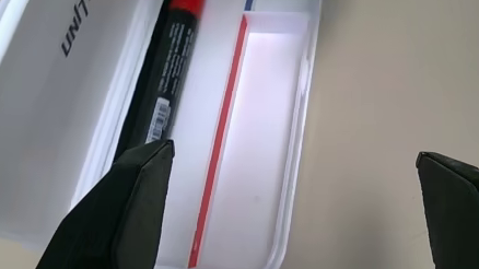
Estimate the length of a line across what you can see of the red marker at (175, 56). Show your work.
Actual span: about 1.6 cm
Endpoints: (157, 52), (188, 60)
Apparent span = sqrt((188 - 157)^2 + (60 - 52)^2) = 32 px
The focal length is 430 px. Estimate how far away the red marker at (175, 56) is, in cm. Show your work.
Distance = focal length * actual span / apparent span = 430 * 1.6 / 32 = 21.5 cm
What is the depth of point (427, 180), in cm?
11.4
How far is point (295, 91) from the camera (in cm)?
21.5
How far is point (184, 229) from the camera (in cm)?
19.6
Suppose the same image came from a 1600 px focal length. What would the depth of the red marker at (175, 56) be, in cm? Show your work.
Distance = focal length * actual span / apparent span = 1600 * 1.6 / 32 = 80.0 cm
